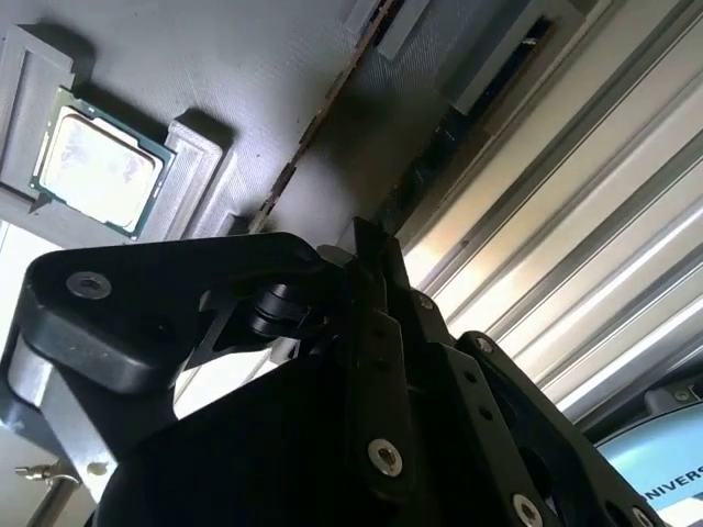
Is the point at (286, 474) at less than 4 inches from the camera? yes
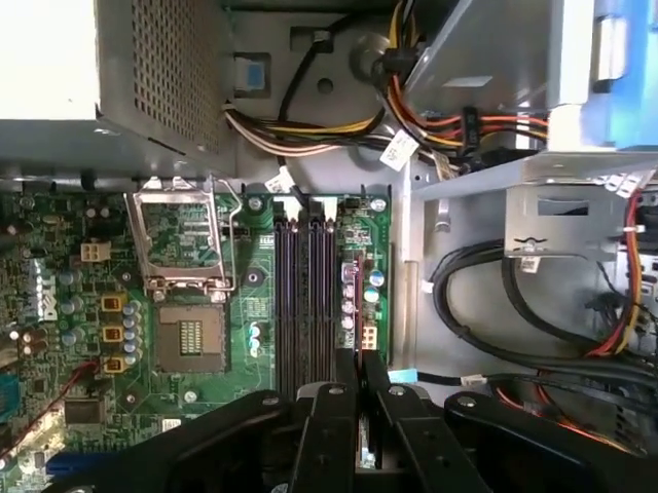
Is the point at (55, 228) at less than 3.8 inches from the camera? no
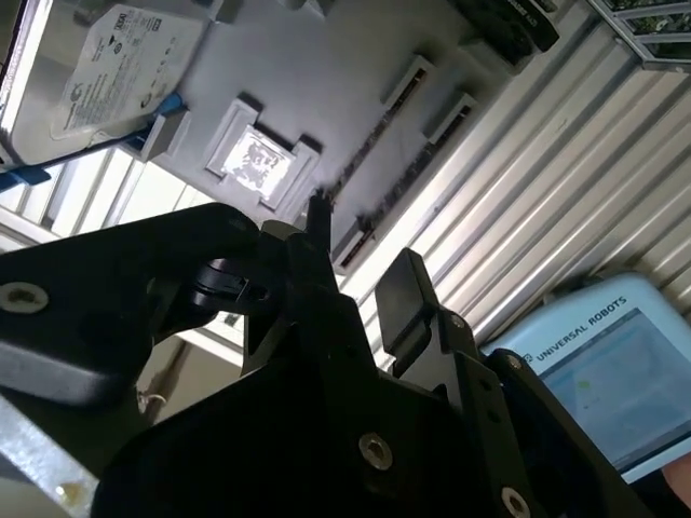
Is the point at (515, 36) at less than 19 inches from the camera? yes
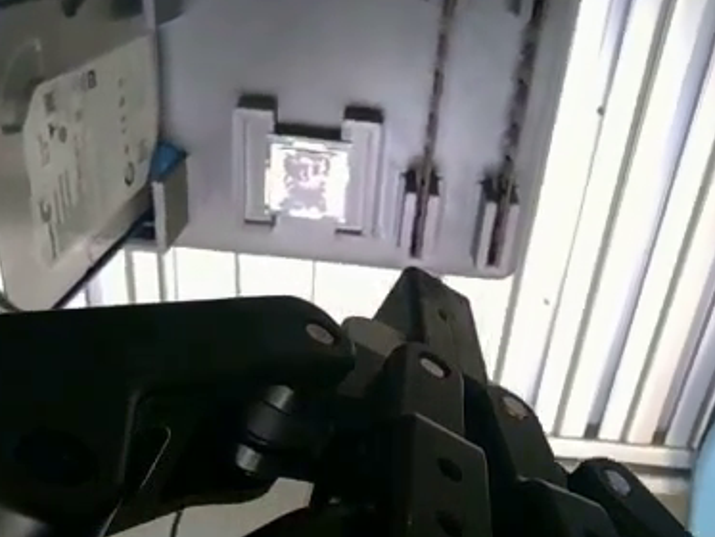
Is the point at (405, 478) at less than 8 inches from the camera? yes
